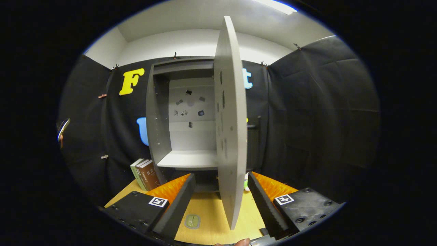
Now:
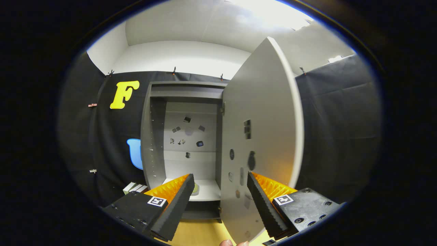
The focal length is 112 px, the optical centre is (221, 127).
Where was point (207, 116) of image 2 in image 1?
[206, 88]
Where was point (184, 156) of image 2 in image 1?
[187, 126]
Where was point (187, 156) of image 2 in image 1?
[190, 126]
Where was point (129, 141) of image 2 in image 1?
[138, 120]
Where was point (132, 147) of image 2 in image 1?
[141, 126]
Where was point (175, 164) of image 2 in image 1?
[180, 135]
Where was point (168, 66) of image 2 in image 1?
[169, 52]
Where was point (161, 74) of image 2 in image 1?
[163, 59]
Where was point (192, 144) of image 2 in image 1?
[194, 114]
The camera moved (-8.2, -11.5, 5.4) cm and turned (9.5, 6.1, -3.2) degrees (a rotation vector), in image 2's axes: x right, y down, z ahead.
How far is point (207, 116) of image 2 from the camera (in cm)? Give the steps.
In image 1: (206, 88)
Lens distortion: too large to triangulate
Estimated depth: about 75.3 cm
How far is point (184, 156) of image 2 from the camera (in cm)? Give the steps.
In image 1: (187, 126)
Lens distortion: too large to triangulate
Estimated depth: about 68.9 cm
